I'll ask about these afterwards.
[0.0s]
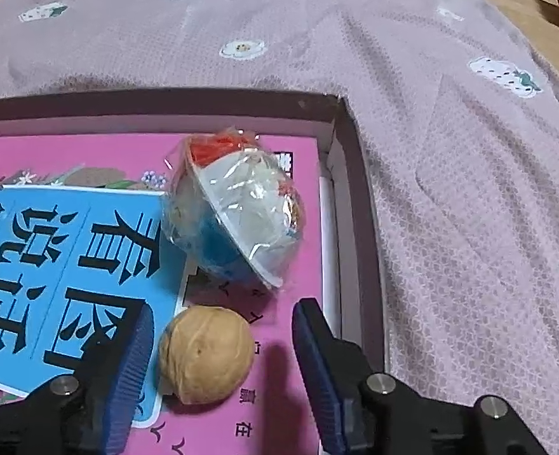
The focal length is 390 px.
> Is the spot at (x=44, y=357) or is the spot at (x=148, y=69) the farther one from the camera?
the spot at (x=148, y=69)
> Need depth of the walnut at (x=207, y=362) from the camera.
~11.6 centimetres
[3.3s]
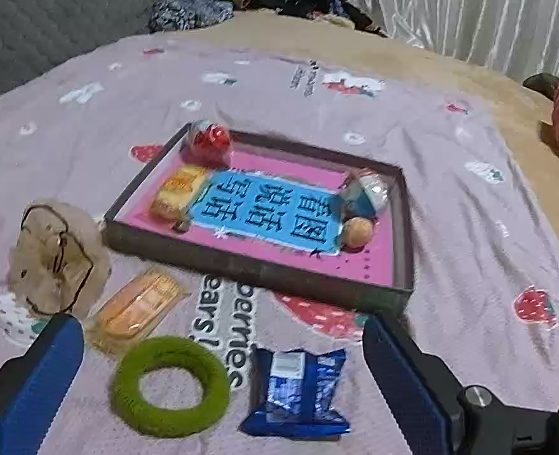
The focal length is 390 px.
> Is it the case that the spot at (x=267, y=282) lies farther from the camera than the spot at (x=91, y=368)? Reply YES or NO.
YES
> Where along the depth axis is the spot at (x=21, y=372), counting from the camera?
~7.6 centimetres
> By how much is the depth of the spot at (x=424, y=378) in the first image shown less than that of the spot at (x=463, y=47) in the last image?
213.1 centimetres
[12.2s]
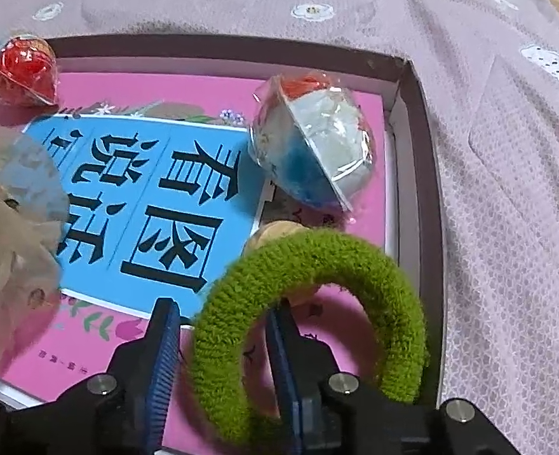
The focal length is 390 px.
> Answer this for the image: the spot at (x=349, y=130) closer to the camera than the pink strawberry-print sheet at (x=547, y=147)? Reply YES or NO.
YES
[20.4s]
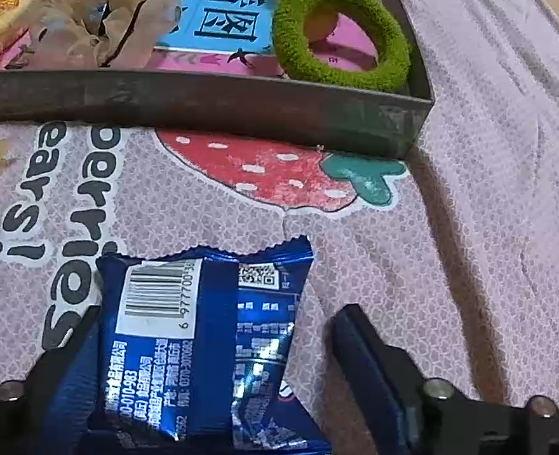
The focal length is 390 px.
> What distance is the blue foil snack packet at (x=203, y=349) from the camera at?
~9.6 centimetres
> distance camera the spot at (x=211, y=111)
~16.8 centimetres
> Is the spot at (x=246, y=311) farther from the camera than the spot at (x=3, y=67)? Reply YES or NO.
NO
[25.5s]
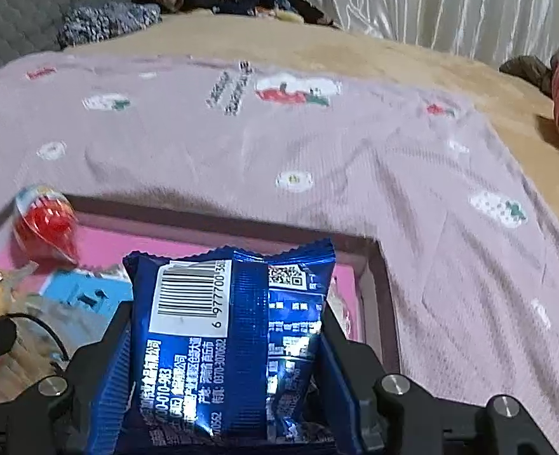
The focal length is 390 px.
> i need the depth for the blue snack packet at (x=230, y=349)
~9.8 centimetres
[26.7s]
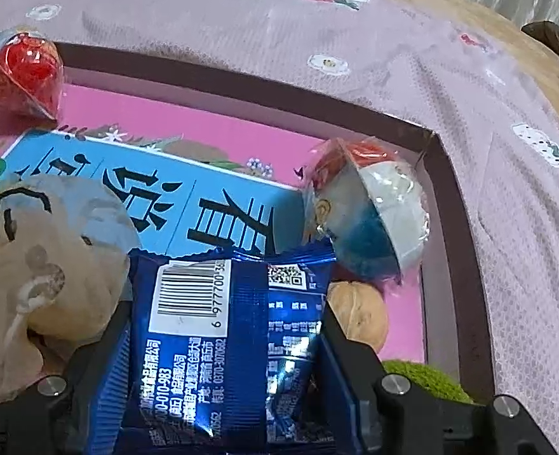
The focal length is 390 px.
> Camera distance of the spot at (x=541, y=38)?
~113.8 centimetres
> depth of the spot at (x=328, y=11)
~41.2 centimetres
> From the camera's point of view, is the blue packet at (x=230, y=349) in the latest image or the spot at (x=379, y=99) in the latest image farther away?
the spot at (x=379, y=99) in the latest image
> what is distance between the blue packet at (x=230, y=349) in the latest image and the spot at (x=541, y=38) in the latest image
~166.1 centimetres
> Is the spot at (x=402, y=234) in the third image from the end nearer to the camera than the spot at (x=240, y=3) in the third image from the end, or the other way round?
the spot at (x=402, y=234) in the third image from the end
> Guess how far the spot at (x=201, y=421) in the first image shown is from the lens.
~12.5 centimetres
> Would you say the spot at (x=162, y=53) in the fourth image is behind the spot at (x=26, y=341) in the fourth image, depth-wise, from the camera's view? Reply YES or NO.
YES
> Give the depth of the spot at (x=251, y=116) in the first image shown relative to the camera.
~21.6 centimetres
